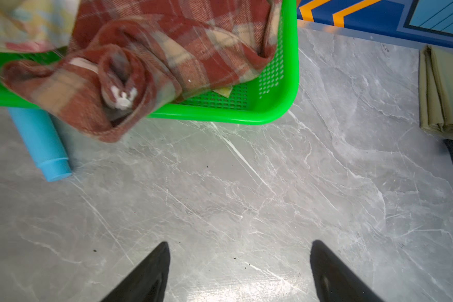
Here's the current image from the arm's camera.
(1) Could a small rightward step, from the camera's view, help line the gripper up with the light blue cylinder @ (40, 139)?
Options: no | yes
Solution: no
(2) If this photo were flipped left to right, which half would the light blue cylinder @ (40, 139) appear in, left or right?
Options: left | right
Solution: right
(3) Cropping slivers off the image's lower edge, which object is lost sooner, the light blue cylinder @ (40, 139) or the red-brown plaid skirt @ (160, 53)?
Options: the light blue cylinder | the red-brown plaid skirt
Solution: the light blue cylinder
